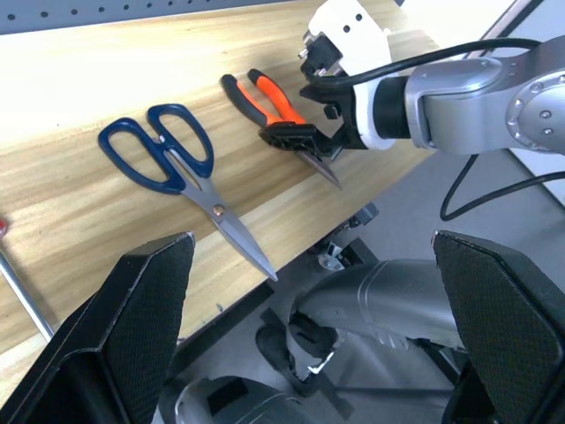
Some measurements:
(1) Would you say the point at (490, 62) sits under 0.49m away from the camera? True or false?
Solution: true
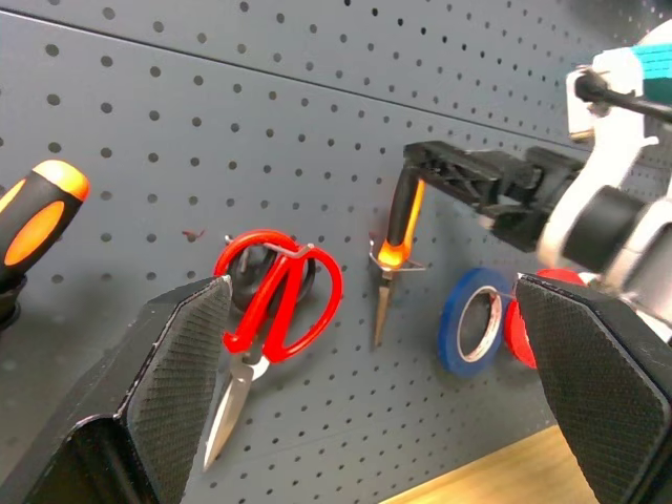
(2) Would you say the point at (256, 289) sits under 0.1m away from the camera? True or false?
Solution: false
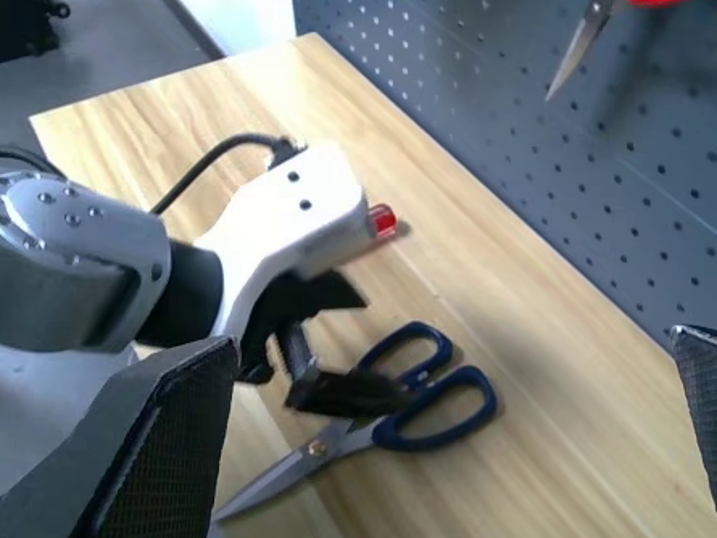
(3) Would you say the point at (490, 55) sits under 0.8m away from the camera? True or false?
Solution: true
